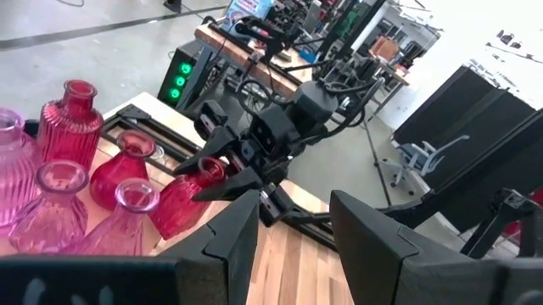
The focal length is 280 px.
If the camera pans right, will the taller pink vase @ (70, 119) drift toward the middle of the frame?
no
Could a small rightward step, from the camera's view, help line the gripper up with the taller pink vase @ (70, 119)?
no
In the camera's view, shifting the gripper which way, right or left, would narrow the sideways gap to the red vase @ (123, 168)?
left
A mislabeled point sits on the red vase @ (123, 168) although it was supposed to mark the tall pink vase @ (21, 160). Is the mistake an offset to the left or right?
right
